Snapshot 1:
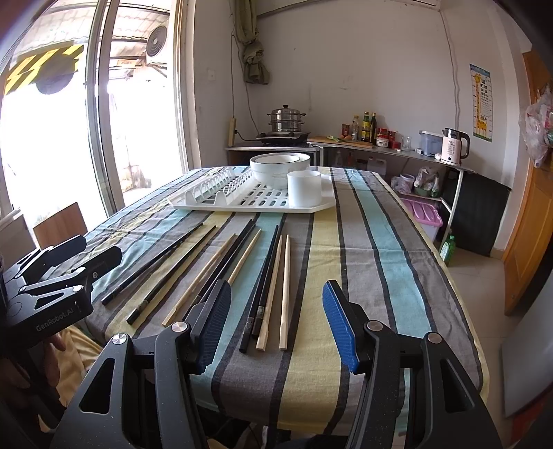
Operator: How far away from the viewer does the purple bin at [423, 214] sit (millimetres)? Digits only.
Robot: 1232
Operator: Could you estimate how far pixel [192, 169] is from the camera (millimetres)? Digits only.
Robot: 1408
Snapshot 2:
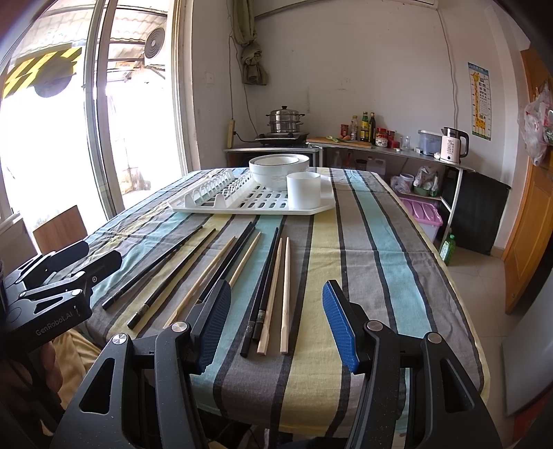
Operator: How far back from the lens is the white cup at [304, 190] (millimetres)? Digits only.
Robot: 392
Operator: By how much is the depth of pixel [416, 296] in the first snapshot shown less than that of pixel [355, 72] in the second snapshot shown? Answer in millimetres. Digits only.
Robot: 1080
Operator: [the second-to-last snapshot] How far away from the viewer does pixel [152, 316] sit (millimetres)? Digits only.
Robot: 197
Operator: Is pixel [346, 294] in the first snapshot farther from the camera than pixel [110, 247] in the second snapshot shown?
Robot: No.
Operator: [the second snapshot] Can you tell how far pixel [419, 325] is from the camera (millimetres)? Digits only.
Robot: 173
